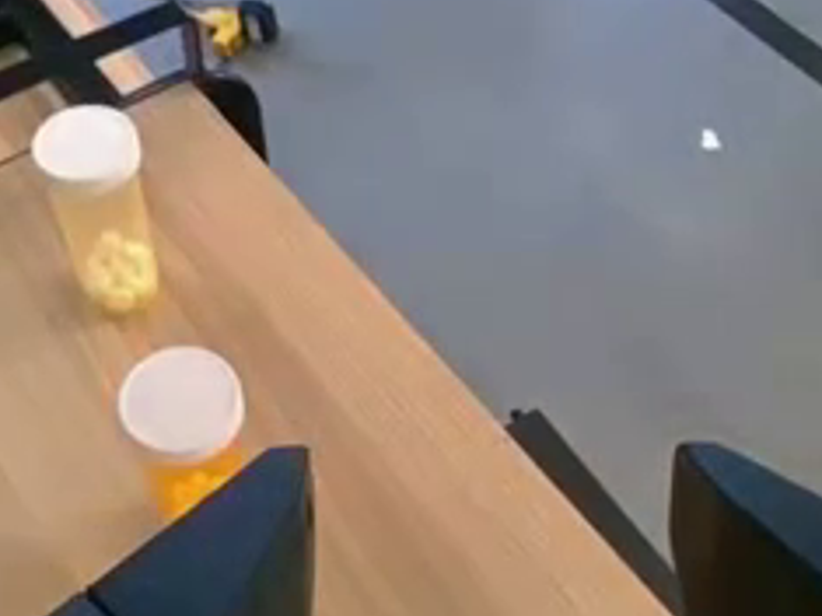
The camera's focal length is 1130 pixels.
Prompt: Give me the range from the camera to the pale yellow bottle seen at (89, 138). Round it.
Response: 0.29 metres.

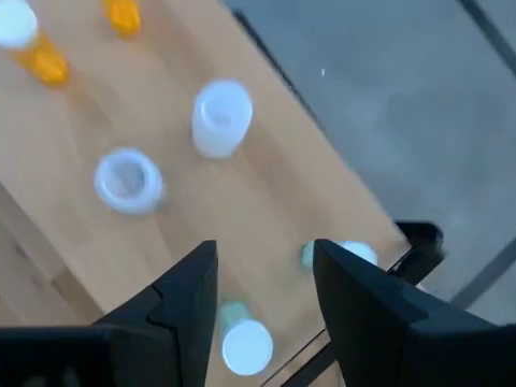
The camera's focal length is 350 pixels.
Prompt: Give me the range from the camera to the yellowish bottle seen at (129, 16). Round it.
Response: 0.23 metres.

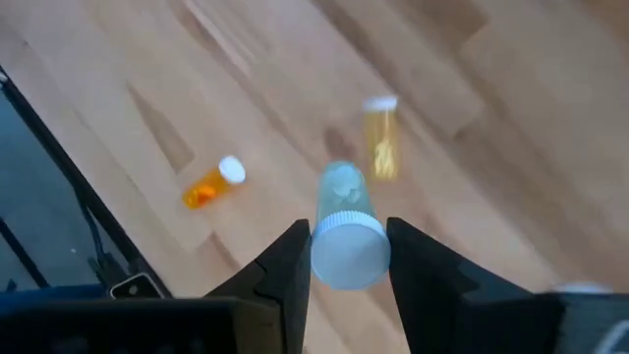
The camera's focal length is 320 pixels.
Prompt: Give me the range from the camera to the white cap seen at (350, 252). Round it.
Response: 0.10 metres.

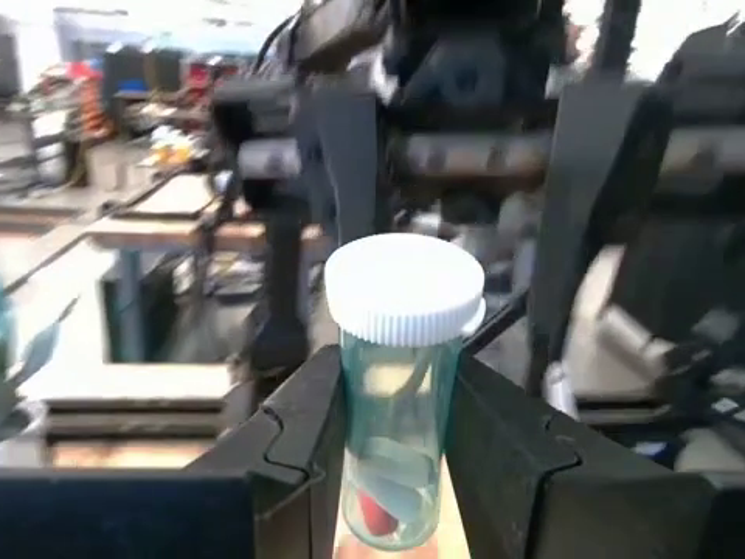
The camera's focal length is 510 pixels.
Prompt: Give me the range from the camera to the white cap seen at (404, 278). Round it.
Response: 0.09 metres.

